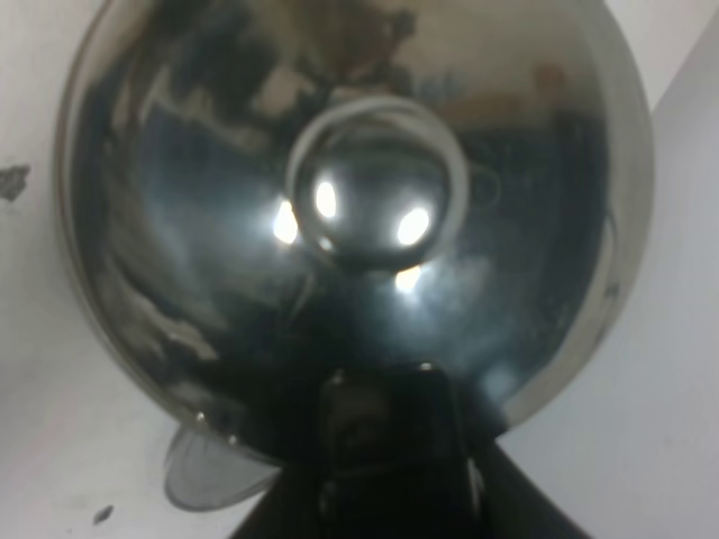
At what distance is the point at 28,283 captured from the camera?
22.5 centimetres

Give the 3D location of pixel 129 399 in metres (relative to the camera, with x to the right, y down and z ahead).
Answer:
(-0.097, 0.053, 0.287)

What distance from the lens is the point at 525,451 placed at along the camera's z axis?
0.52 metres

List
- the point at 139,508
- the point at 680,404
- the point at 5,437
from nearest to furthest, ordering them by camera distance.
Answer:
the point at 5,437 → the point at 139,508 → the point at 680,404

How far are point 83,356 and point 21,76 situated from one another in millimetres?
111

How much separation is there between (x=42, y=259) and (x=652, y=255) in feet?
1.25

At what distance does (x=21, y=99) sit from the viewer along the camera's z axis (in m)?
0.19

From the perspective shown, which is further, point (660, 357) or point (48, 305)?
point (660, 357)

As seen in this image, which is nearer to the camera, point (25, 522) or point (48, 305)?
point (48, 305)

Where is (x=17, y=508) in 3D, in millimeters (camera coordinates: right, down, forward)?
(-141, 97, 283)

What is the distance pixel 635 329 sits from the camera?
1.538 ft

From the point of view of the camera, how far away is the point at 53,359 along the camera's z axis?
250 millimetres

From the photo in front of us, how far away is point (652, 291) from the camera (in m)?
0.46

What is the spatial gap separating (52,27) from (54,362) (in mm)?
122

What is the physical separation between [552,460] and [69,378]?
365 millimetres

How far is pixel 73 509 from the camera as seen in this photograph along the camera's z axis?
0.31 meters

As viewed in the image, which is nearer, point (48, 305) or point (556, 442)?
point (48, 305)

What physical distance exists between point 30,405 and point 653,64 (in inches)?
14.27

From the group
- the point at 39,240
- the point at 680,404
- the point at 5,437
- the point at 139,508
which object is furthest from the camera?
the point at 680,404

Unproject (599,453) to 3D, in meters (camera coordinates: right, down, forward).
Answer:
(0.168, 0.129, 0.488)

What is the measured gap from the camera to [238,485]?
0.38 m

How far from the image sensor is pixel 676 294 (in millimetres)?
452

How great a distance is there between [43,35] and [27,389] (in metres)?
0.13
